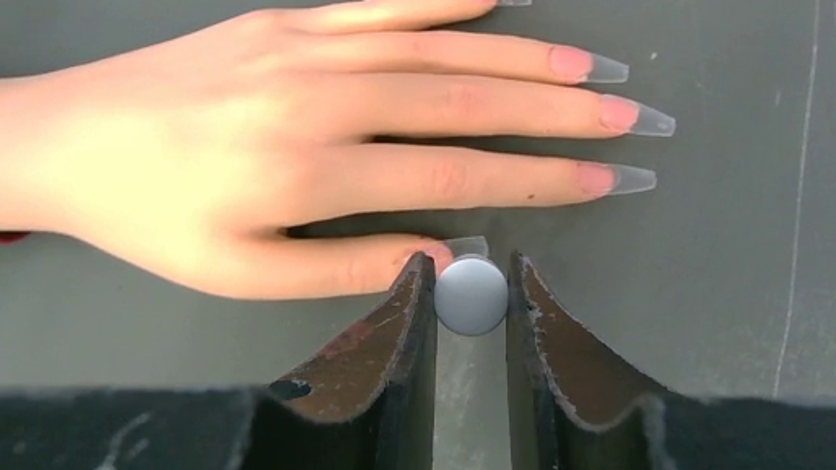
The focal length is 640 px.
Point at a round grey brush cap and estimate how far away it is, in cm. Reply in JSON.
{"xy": [472, 285], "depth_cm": 12.6}
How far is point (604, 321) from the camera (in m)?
0.181
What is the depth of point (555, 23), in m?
0.196
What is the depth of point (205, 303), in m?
0.202
